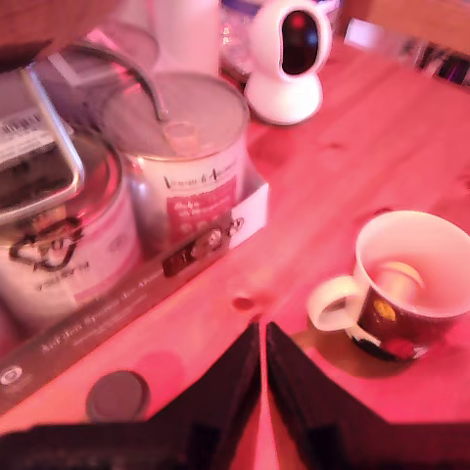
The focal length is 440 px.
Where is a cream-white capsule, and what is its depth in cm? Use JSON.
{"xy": [397, 282], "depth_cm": 31.3}
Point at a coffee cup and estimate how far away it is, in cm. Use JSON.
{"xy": [418, 295], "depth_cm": 32.4}
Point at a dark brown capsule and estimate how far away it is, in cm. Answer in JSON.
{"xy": [117, 395], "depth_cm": 25.3}
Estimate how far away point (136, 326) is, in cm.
32.6
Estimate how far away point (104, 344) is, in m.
0.317
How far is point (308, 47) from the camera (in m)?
0.434
